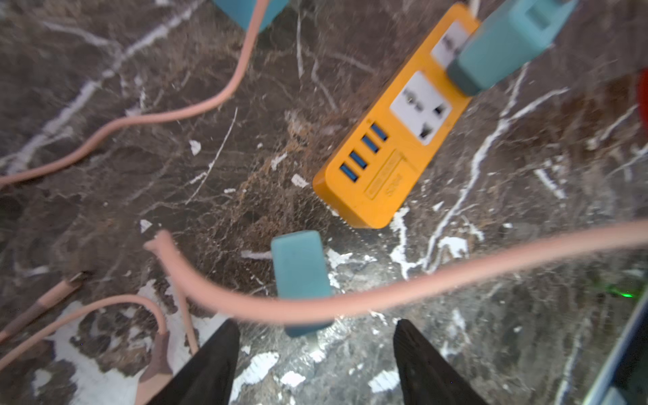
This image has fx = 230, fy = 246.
Query: From the gripper's perspective, how far above or below its aim is the teal adapter at (518, 31)?
Result: 0.107 m up
Query: How far does the TCP still need to travel forward to reach the level of the teal adapter at (518, 31)?
Result: 0.072 m
Query: Looking at the image, how far left or right of the fingertips is the teal adapter at (518, 31)?
Result: 0.099 m right
